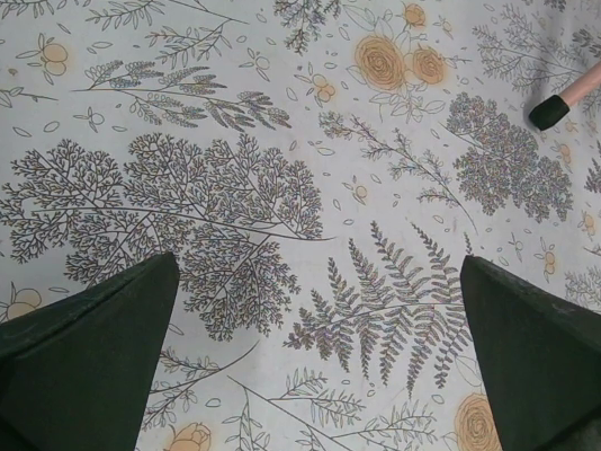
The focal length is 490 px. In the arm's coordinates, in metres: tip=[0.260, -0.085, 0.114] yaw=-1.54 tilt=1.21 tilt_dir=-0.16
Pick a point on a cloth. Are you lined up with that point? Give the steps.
Cloth: at (236, 98)
Where the gripper would land if it went straight down: (222, 297)
Gap right in the image ≈ 0.000 m
Gap up in the image ≈ 0.108 m
Image right, in the arm's axes = (cos(yaw), sin(yaw)) = (cos(-1.54), sin(-1.54)) = (0.031, -1.000)
Image up, in the arm's axes = (-sin(yaw), cos(yaw)) = (1.000, 0.031)
Move = gap right · image right + gap up · image up = 0.000 · (0.031, -1.000) + 0.108 · (1.000, 0.031) = (0.108, 0.003) m
Goal = tip + move = (0.260, -0.085) + (0.108, 0.003) = (0.368, -0.082) m
Distance to move = √(0.108² + 0.003²) = 0.108 m
Lined up (within 0.02 m)? 0.108 ≥ 0.02, so no
